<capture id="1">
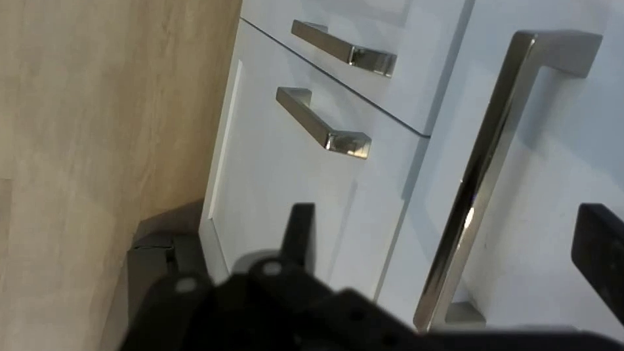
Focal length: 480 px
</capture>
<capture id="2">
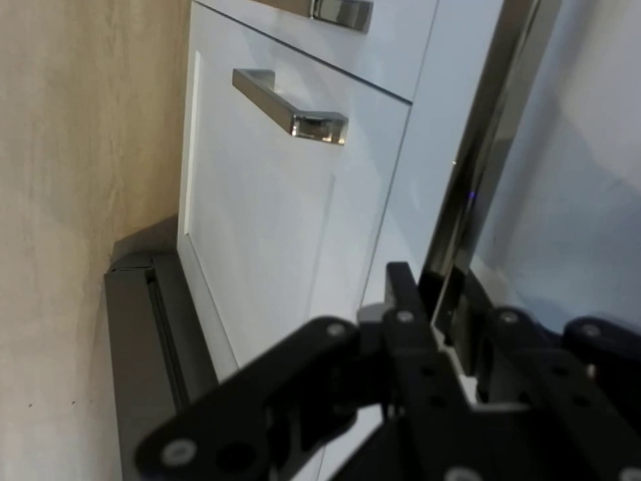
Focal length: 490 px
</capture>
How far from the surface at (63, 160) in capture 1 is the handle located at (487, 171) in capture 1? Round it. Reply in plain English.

86 centimeters or so.

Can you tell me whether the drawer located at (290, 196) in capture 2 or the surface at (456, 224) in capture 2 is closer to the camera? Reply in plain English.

Going with the surface at (456, 224) in capture 2.

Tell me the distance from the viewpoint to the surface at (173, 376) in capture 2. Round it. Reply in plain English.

That's 65 centimeters.

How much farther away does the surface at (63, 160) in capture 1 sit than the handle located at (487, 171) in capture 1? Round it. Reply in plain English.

The gap is 69 centimeters.

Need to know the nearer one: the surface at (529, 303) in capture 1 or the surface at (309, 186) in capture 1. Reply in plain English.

Closer: the surface at (529, 303) in capture 1

